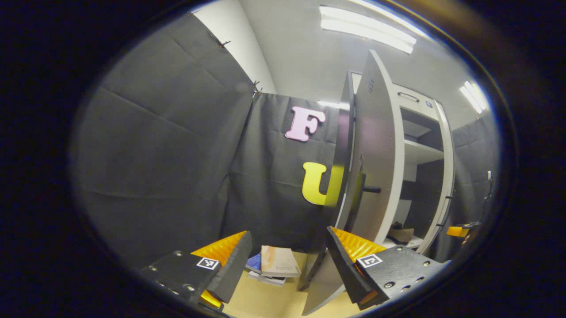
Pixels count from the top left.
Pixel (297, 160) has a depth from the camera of 1.054 metres.
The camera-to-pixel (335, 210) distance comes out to 0.391 metres.
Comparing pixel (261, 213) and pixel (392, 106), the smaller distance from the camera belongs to pixel (392, 106).
